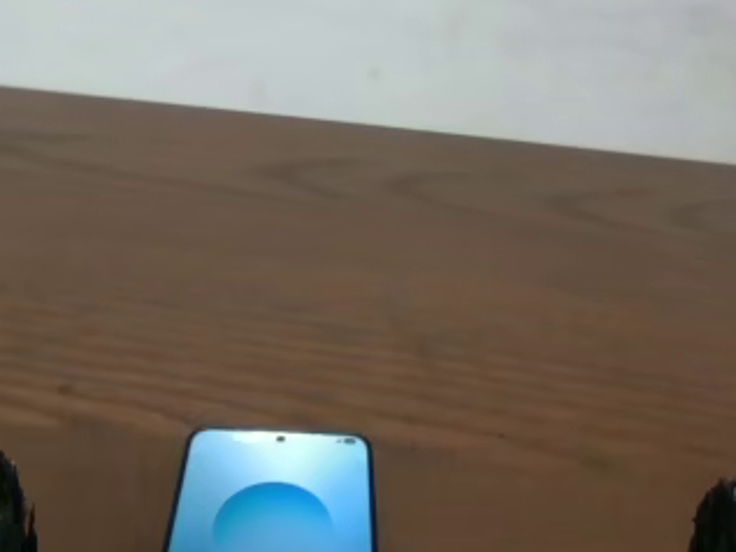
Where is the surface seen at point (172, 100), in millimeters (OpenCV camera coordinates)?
(-157, -141, 600)

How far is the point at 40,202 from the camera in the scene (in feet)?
1.49

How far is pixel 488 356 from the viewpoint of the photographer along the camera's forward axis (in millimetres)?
385

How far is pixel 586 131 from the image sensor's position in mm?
620

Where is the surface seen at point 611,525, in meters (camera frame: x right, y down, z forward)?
(0.097, 0.100, 0.304)

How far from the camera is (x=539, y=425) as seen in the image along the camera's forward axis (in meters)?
0.35

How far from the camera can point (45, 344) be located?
1.157 feet

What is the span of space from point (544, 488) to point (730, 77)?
0.43m

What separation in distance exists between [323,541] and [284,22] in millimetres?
415

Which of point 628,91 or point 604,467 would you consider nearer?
point 604,467

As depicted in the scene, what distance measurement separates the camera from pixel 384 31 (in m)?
0.57

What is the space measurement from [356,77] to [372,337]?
279mm

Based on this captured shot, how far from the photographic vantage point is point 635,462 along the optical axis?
0.33m

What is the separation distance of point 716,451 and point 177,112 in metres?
0.45

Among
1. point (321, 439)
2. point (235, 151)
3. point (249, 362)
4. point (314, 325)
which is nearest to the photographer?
point (321, 439)

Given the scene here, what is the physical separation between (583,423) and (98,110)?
42.9cm

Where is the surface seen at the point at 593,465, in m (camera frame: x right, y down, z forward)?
(0.098, 0.082, 0.330)

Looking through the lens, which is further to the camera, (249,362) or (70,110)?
(70,110)

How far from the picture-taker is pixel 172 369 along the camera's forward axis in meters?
0.35

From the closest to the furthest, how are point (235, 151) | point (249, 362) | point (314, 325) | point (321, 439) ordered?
1. point (321, 439)
2. point (249, 362)
3. point (314, 325)
4. point (235, 151)

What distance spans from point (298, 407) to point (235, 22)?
345mm

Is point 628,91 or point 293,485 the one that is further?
point 628,91

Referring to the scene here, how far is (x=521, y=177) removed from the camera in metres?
0.56
